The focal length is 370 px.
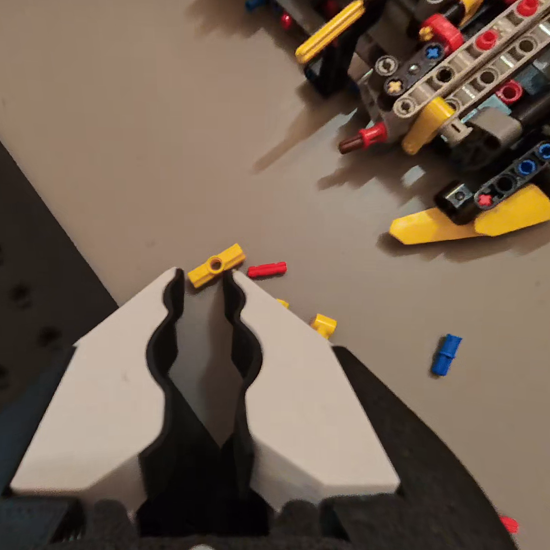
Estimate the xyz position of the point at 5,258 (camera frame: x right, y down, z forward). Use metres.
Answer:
(-0.107, -0.007, 0.133)

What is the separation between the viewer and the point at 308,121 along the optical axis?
16.8cm

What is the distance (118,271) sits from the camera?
6.06 inches

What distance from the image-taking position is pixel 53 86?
16.7 centimetres

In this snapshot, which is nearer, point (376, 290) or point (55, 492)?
point (55, 492)

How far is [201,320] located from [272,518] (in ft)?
0.264

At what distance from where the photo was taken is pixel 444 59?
14.6 cm

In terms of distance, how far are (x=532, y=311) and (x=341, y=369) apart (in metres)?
0.104

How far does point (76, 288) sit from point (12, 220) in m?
0.039

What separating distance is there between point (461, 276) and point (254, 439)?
12.1cm

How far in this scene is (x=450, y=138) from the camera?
14.2 cm

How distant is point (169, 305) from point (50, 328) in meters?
0.058

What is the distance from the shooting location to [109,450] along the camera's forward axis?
6.2 centimetres

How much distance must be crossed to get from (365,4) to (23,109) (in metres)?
0.147

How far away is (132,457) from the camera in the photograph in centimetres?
6.1

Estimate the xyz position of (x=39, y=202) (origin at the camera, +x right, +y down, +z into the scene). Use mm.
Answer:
(-104, -32, 153)

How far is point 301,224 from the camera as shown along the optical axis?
161 mm

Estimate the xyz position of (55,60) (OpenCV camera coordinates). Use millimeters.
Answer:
(-103, -99, 168)

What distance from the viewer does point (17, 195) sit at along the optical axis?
0.146 meters
